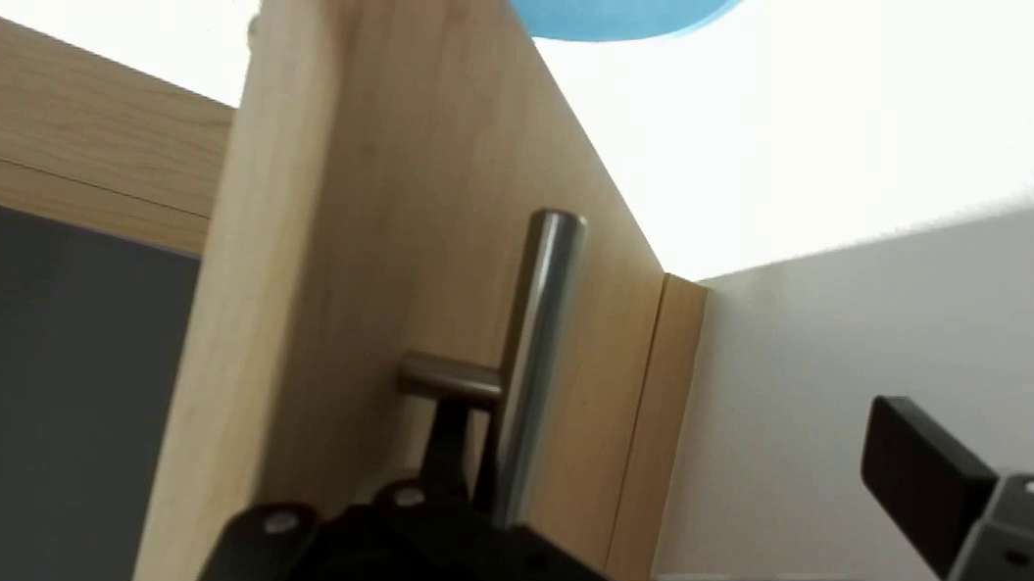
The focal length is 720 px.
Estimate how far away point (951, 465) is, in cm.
12.8
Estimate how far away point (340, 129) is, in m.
0.12
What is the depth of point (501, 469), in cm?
14.4
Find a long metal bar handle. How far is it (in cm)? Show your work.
Position in the image: (556, 228)
Edge pixels: (501, 362), (553, 372)
Apparent span = √((553 - 501)² + (372 - 362)²) = 53 px
True span ≈ 1.1 cm
Distance = focal length × true span / apparent span = 720 × 1.1 / 53 = 14.9 cm
